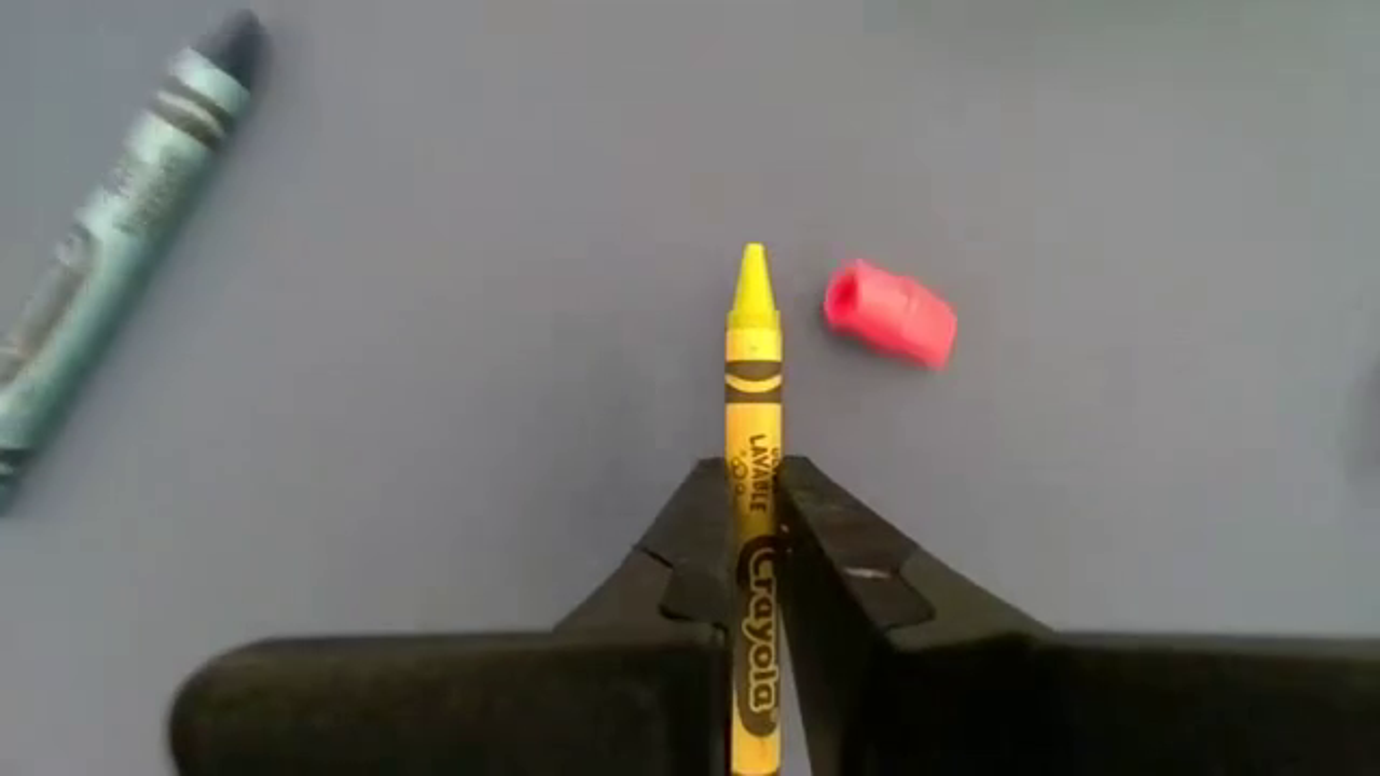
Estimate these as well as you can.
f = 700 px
Q: Trimming the picture from its right side, which would disappear sooner: the grey-green crayon at (119, 205) or the pink crayon stub?
A: the pink crayon stub
Q: Would sliding the grey-green crayon at (119, 205) leftward in the image start closing the horizontal gap to the pink crayon stub?
A: no
